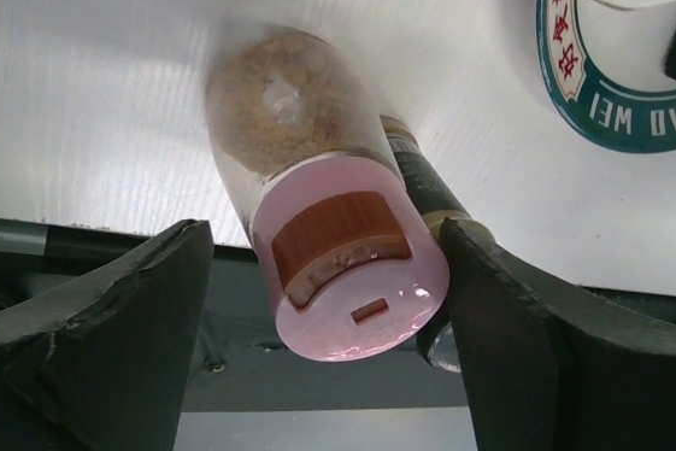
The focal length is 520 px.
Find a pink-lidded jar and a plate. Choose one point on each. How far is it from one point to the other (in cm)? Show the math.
Pink-lidded jar: at (354, 270), depth ≈ 12.1 cm
Plate: at (628, 107), depth ≈ 24.9 cm
Gap in the image plane ≈ 14.7 cm
Depth gap = 24.9 − 12.1 = 12.8 cm
Distance = √(gap in the image plane² + depth gap²) = √(14.7² + 12.8²) = 19.5 cm
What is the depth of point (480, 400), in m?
0.109
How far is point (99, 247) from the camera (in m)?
0.233
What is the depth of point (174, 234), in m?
0.125
